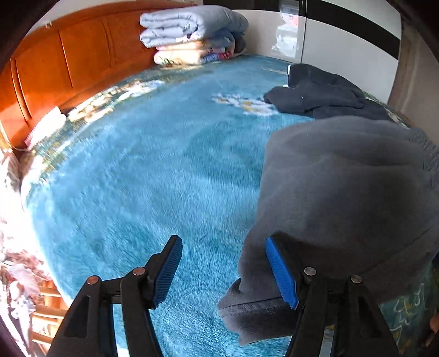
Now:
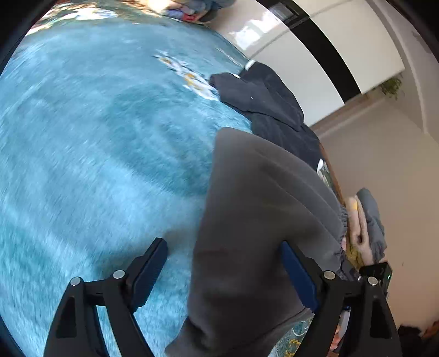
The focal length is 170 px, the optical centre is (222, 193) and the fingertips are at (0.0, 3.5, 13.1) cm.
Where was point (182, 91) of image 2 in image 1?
[243, 117]
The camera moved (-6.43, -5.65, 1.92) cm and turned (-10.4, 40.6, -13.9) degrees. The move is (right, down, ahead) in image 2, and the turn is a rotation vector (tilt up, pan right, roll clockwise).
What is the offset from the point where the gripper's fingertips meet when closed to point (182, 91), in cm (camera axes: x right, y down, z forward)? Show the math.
In image 1: (243, 117)
Lens distortion: too large to triangulate
Depth ≈ 26.3 cm
Right of the camera ≈ -7.3 cm
Down from the camera ≈ -18.5 cm
From the fingertips = (right, down, depth) - fingertips = (-7.3, -18.5, 26.3) - (0.0, 3.5, 13.1) = (-7.3, -22.0, 13.2) cm
Would the fingertips close on that exact spot? no
